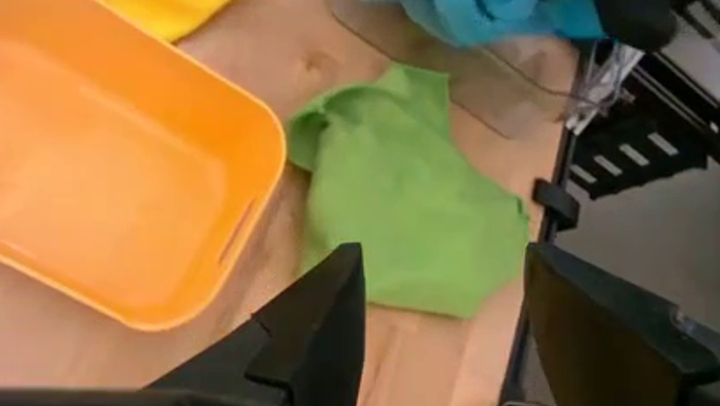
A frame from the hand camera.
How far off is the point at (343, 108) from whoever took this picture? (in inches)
16.9 in
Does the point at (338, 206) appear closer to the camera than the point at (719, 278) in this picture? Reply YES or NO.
YES
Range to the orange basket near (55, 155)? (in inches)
14.1 in
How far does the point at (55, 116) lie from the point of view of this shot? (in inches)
14.3 in
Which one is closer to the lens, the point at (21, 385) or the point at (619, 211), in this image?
the point at (21, 385)
